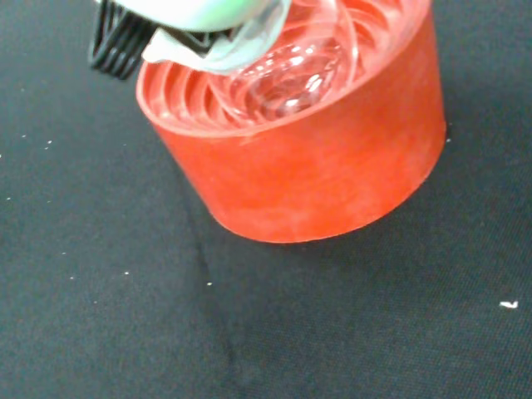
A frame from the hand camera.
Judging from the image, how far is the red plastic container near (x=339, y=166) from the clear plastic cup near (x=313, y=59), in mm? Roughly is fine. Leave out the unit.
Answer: 43
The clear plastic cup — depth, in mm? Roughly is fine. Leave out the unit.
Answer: 165
